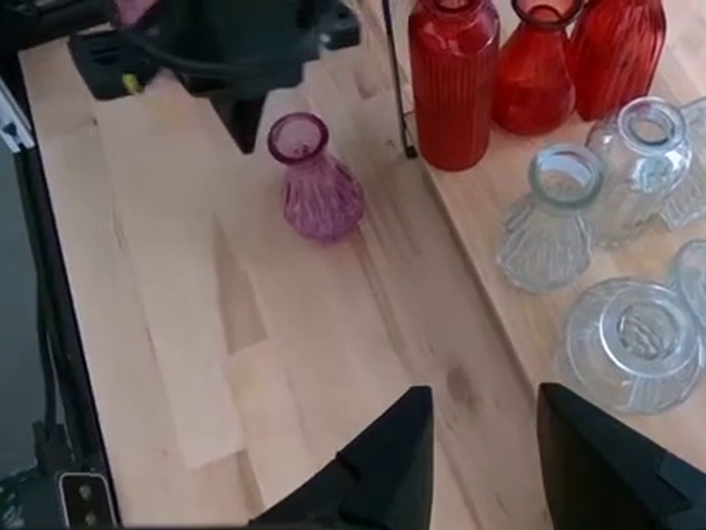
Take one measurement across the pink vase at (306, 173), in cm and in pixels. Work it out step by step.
Actual size ≈ 9.3 cm
Edge pixels: (277, 122), (342, 237)
Apparent size = sqrt((342 - 277)^2 + (237 - 122)^2) = 132 px
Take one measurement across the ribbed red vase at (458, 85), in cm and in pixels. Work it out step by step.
Actual size ≈ 5.1 cm
Edge pixels: (412, 85), (492, 85)
Apparent size = 492 - 412 = 80 px
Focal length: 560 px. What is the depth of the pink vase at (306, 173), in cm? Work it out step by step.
Distance from the camera = focal length * actual size / apparent size = 560 * 9.3 / 132 = 39.5 cm
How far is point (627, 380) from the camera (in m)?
0.273
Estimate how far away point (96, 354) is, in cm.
41.7
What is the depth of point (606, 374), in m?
0.278
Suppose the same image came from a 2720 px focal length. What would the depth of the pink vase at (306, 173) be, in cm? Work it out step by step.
Distance from the camera = focal length * actual size / apparent size = 2720 * 9.3 / 132 = 191.6 cm
